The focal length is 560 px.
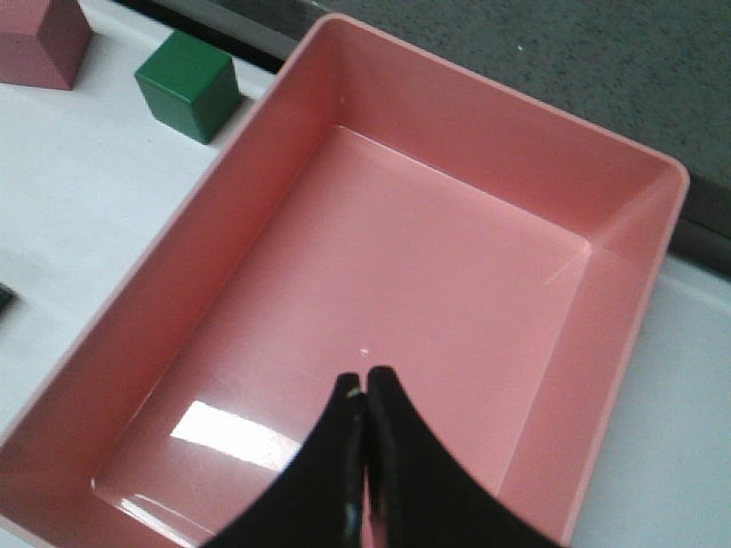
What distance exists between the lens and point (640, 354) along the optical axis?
390mm

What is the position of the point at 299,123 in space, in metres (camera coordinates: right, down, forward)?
(-0.041, -0.091, 0.373)

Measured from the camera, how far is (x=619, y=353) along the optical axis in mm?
287

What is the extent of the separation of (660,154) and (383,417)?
30.2 centimetres

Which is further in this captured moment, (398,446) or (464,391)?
(464,391)

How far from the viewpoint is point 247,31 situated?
1.340 ft

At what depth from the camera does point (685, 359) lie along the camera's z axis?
15.41 inches

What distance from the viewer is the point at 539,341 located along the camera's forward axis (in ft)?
1.258

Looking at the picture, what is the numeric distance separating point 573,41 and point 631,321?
0.622 feet

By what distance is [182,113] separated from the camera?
39.4cm

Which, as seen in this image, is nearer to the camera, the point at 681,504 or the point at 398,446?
the point at 398,446

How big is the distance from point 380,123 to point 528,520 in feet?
0.885

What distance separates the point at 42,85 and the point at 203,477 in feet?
1.024

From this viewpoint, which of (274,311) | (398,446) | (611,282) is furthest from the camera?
(274,311)

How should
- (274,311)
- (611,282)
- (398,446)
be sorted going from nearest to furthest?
(398,446)
(611,282)
(274,311)

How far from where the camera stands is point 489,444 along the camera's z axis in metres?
0.355

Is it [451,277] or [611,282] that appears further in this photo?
[451,277]

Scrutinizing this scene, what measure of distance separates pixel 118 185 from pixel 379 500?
37.4cm

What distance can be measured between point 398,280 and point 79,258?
0.216m

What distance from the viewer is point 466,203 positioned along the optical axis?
1.371ft

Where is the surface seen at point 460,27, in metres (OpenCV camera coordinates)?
(0.064, -0.151, 0.366)

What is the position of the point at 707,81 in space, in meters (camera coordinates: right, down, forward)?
(0.223, -0.115, 0.365)

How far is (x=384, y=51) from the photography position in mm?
346
